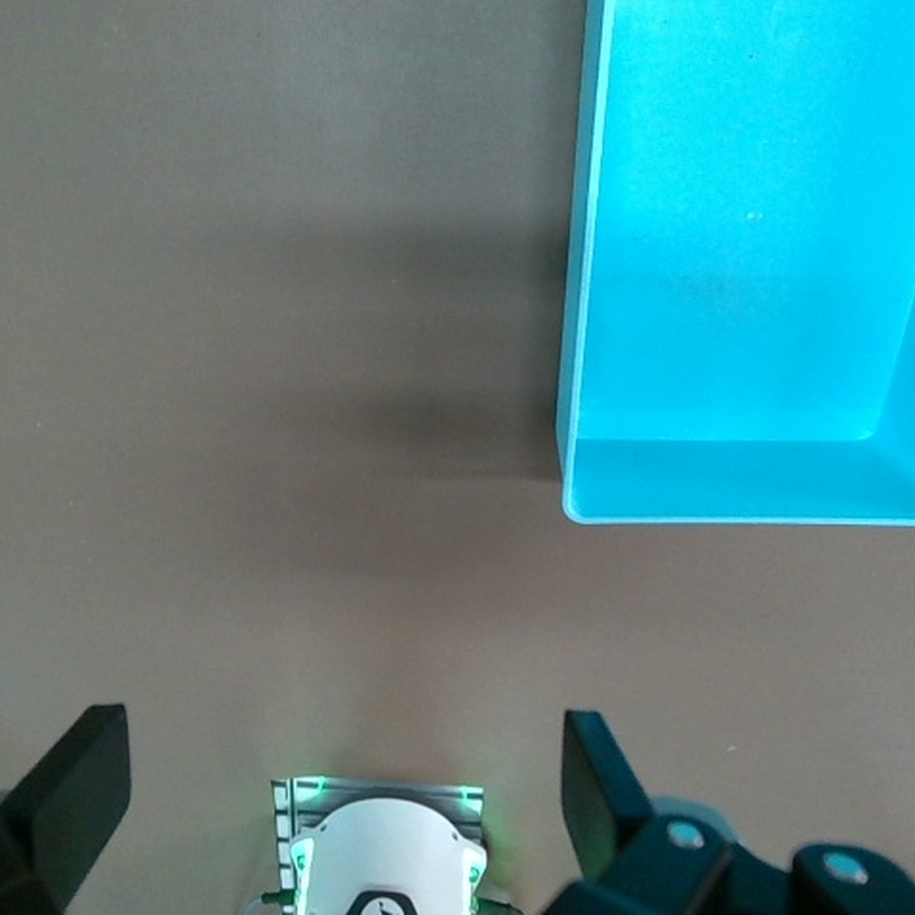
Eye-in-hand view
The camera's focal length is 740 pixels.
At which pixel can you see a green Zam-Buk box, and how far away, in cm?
I can't spot any green Zam-Buk box.
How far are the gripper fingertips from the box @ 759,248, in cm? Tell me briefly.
Approximately 42.0 cm.
